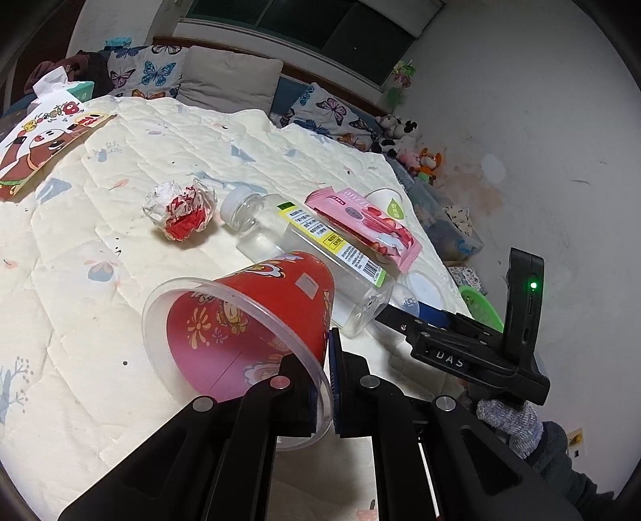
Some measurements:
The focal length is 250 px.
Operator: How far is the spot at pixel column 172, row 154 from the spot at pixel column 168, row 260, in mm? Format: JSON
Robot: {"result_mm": 185}
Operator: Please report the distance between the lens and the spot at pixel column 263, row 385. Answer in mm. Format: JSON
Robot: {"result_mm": 75}
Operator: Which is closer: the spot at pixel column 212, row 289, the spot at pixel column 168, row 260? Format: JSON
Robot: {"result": "spot at pixel column 212, row 289"}
